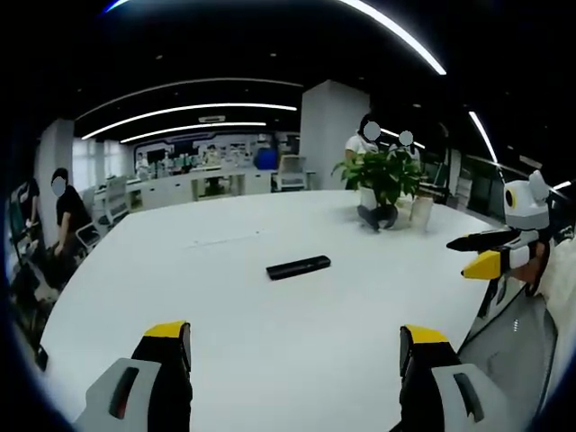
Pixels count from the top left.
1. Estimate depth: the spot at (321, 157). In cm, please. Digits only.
275.0
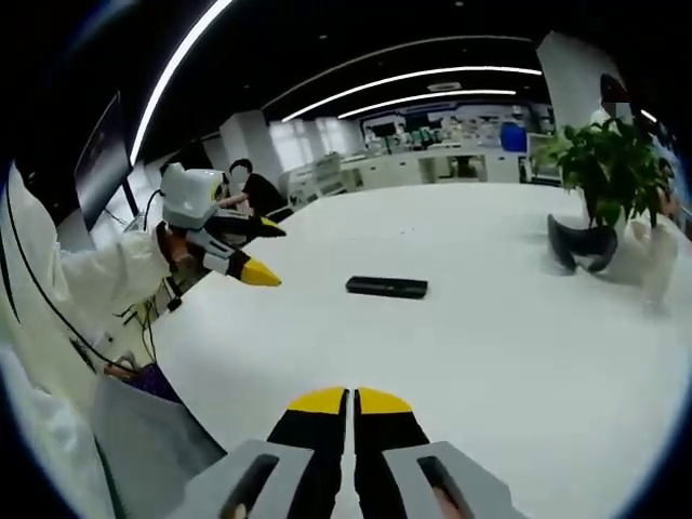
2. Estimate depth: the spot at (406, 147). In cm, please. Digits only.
407.8
